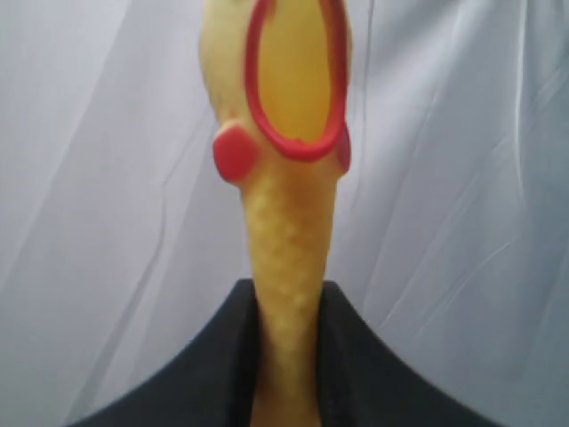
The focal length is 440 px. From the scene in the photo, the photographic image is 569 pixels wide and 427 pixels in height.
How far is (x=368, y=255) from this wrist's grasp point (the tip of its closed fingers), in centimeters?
46.5

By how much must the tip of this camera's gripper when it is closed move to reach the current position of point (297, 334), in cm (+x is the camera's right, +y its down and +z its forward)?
(0.2, 0.2, -1.6)

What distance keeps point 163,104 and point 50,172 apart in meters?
0.133

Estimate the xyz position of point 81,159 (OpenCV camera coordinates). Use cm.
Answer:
(-20.9, -3.5, 45.6)

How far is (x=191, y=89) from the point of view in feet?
1.589

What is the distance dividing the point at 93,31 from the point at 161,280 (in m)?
0.271

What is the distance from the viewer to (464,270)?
60.8 centimetres

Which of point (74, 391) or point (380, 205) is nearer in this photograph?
point (74, 391)

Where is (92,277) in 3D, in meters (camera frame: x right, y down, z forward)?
(-0.202, 0.089, 0.465)

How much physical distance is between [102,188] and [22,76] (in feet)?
0.433

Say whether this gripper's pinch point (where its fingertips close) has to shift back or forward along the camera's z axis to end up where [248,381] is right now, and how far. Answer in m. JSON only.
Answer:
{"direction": "back", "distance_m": 0.027}

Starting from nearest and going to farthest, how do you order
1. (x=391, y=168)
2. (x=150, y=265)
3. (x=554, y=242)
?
(x=150, y=265) → (x=391, y=168) → (x=554, y=242)

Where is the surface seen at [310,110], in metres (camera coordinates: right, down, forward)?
(0.006, -0.018, 0.097)

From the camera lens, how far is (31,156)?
0.442 m

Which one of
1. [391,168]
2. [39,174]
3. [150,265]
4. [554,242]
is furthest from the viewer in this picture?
[554,242]

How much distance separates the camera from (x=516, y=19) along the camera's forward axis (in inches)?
23.05

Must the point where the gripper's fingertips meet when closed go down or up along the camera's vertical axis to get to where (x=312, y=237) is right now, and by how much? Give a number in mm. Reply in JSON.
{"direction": "up", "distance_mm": 21}

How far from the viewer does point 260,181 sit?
9.9cm

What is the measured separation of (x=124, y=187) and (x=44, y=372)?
20.6cm

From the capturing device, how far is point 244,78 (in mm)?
94

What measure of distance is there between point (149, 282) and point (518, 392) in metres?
0.552

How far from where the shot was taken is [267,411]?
0.108 m

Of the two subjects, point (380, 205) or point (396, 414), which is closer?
point (396, 414)

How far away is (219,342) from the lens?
8.4cm

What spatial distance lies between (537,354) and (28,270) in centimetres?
68.1

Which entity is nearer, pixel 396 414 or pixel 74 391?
pixel 396 414

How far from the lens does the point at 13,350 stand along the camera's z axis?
0.445 m
